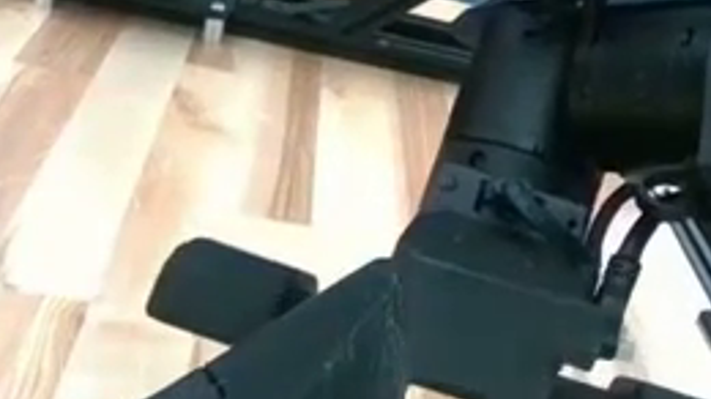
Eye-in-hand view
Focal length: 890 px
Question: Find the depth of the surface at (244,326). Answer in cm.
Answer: around 27.1 centimetres

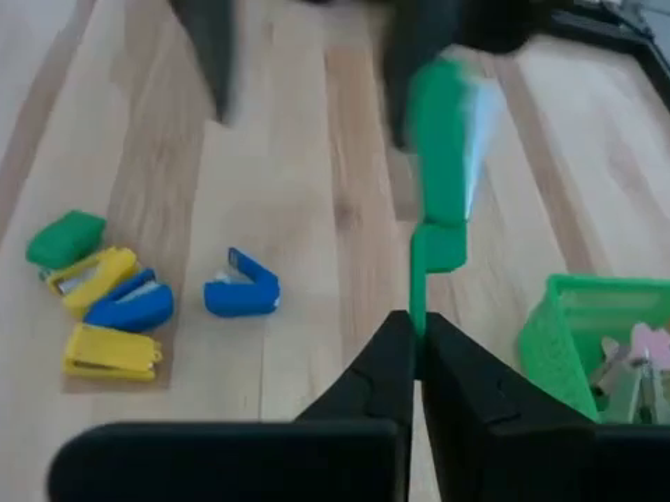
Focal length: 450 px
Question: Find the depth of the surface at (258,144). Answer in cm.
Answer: around 32.4 centimetres

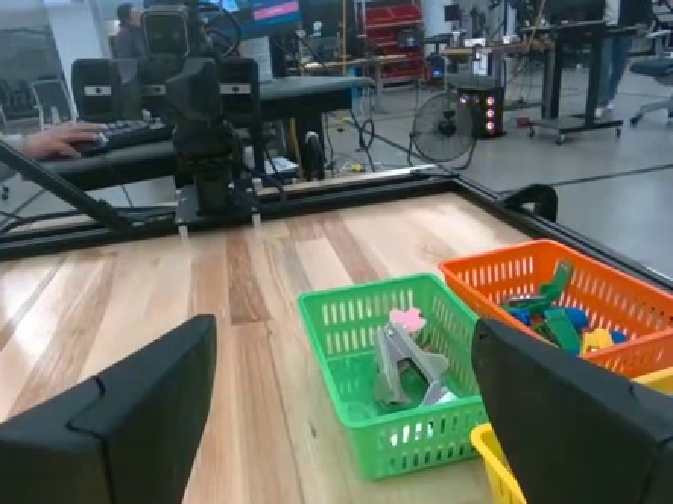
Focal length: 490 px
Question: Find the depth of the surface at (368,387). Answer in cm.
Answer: around 36.9 centimetres

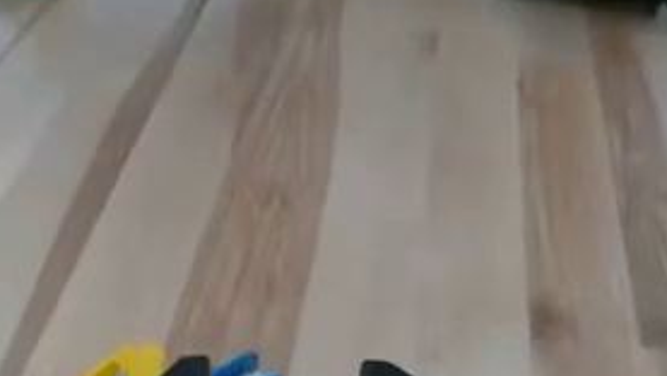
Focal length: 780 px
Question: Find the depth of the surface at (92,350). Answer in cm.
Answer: around 26.9 centimetres

